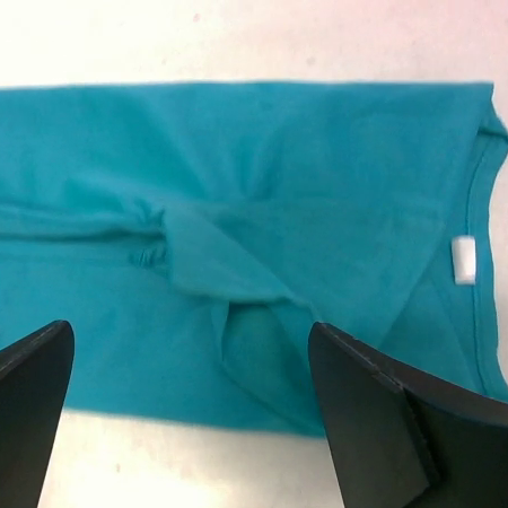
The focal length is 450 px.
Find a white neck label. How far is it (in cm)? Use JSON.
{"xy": [464, 260], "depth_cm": 26.2}
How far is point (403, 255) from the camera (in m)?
0.262
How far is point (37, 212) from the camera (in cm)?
29.2
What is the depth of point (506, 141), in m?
0.272
